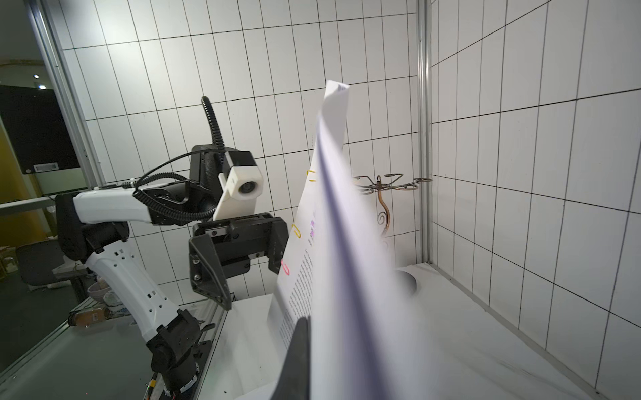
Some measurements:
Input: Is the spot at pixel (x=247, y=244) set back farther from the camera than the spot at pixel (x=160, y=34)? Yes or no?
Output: no
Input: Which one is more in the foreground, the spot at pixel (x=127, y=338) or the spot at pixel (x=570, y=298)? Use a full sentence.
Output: Checking the spot at pixel (x=127, y=338) against the spot at pixel (x=570, y=298), the one with less depth is the spot at pixel (x=570, y=298).
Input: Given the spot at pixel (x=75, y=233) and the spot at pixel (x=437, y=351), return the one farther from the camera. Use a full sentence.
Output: Seen from the camera, of the spot at pixel (x=75, y=233) and the spot at pixel (x=437, y=351) the further one is the spot at pixel (x=437, y=351).
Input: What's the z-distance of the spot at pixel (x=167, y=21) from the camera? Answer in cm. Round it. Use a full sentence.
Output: The spot at pixel (x=167, y=21) lies at roughly 59 centimeters from the camera.
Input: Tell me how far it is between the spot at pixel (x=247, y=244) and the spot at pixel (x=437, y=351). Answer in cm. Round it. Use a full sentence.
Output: The real-world distance between the spot at pixel (x=247, y=244) and the spot at pixel (x=437, y=351) is approximately 48 centimeters.
